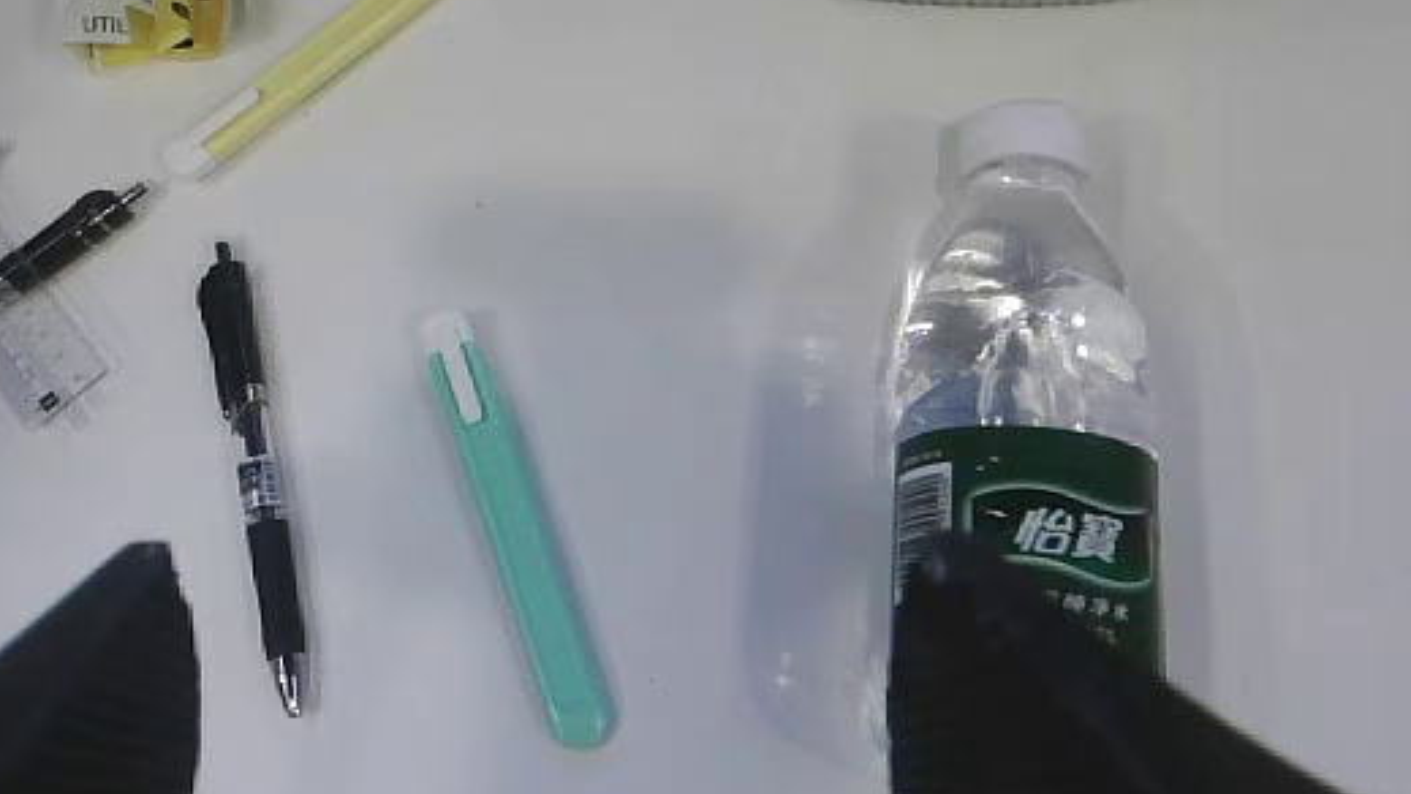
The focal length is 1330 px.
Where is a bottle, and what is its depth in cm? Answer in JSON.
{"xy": [1015, 382], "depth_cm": 31.3}
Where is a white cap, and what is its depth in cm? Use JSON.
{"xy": [1034, 129], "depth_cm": 34.8}
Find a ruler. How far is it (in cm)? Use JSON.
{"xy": [31, 346], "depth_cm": 42.5}
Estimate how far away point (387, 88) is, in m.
0.44
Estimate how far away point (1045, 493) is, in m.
0.30
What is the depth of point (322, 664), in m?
0.37
